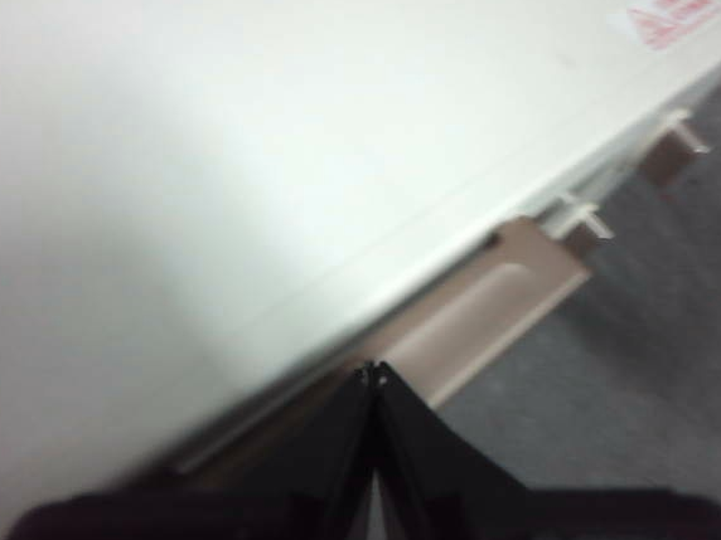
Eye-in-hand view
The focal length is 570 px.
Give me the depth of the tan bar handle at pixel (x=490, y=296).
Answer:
It's roughly 0.16m from the lens.
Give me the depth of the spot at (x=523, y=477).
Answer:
It's roughly 0.33m from the lens.
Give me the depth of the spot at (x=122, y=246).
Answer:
It's roughly 0.14m from the lens.
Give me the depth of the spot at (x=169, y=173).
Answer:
It's roughly 0.15m from the lens.
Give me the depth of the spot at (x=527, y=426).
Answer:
It's roughly 0.35m from the lens.
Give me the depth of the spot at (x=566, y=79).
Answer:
It's roughly 0.19m from the lens.
